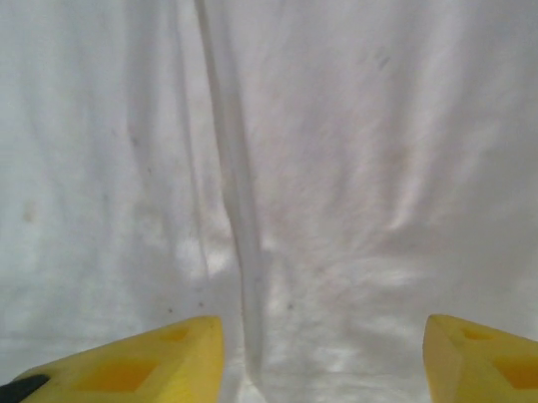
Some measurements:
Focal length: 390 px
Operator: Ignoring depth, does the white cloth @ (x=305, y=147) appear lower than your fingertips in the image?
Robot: No.
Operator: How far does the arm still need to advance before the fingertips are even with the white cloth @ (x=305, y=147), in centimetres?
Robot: 7.5 cm.
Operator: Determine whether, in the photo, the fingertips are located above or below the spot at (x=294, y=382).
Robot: Above.
